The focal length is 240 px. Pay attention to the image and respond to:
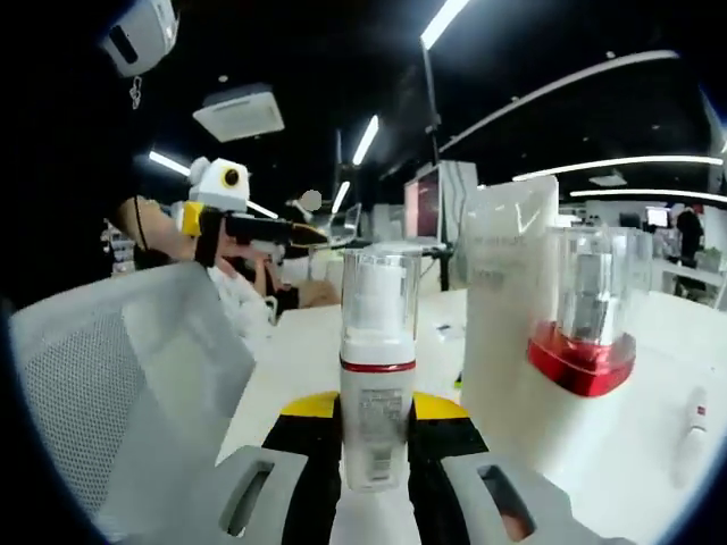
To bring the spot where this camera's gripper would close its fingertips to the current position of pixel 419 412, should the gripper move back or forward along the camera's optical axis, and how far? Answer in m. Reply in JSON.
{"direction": "back", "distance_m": 0.041}

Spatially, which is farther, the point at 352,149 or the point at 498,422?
the point at 352,149

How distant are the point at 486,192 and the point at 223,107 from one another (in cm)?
288.3

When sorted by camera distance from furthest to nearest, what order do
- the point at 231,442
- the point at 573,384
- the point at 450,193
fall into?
the point at 450,193
the point at 231,442
the point at 573,384

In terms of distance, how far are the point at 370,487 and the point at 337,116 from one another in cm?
369.7

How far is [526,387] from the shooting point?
0.240ft

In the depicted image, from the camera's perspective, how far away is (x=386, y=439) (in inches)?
3.25

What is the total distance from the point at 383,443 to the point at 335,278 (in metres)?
1.75

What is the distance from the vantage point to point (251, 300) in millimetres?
860

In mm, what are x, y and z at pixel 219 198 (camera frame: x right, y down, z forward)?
(-187, -100, 226)

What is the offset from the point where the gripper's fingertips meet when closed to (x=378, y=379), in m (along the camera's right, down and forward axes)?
(-0.011, -0.021, -0.047)

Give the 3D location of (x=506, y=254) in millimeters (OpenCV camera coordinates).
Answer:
(58, -12, 96)

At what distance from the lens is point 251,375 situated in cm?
29.3

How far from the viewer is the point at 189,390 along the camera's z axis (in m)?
0.18

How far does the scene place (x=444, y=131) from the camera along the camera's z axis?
3367 mm

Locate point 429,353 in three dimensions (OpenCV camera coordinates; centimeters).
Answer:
(7.5, 10.2, 32.8)

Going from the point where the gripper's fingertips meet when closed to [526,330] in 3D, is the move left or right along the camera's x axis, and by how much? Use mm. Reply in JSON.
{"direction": "right", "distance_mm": 52}

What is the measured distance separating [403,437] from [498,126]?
13.885 feet

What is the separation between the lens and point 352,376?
0.08 metres

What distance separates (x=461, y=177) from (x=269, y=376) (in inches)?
196.93

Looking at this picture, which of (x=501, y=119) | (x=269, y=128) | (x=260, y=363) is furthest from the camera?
(x=501, y=119)

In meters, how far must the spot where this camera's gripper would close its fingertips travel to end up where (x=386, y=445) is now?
0.05

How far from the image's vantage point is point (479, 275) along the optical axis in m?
0.11

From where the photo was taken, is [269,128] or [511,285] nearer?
[511,285]

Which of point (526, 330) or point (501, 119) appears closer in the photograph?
point (526, 330)

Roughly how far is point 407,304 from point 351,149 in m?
4.52

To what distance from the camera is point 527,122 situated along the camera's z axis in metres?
2.51
